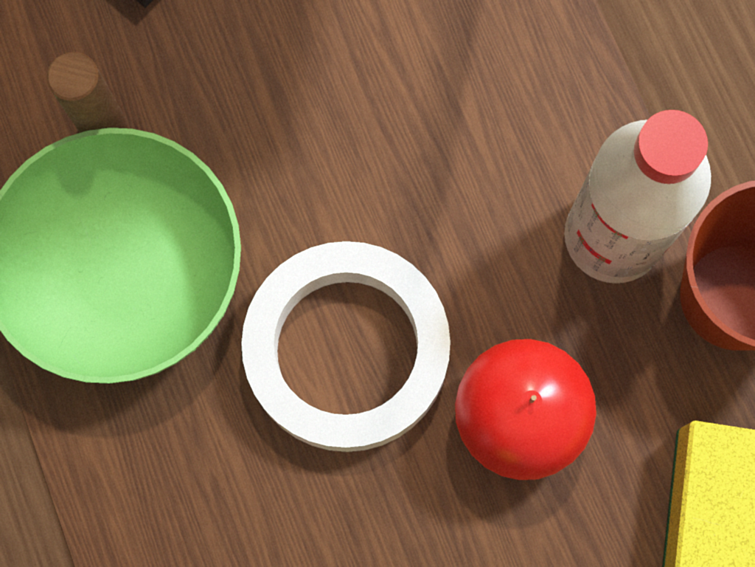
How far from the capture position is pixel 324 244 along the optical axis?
2.349 feet

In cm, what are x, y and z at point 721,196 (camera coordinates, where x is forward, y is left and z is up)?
(66.6, -17.1, 4.3)

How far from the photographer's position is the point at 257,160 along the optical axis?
0.75m

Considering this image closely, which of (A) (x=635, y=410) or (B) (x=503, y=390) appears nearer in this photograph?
(B) (x=503, y=390)

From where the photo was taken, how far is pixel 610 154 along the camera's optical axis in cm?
62.4

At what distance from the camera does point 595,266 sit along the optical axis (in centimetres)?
71.3

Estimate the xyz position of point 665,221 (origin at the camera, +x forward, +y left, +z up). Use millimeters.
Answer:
(622, -133, 29)

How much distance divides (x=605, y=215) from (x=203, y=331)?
0.21 metres

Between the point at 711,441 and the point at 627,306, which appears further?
the point at 627,306

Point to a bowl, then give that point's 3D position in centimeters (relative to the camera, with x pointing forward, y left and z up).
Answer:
[114,255], at (73.6, 14.4, 1.5)

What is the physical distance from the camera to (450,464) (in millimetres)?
714

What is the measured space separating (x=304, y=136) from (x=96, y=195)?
0.394 ft

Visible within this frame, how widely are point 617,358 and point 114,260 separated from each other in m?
0.28

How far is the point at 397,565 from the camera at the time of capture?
70.3 centimetres

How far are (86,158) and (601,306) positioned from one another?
291mm

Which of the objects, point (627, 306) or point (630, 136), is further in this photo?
point (627, 306)

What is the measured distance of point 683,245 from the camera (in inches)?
29.09

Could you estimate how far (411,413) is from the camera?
0.70 meters
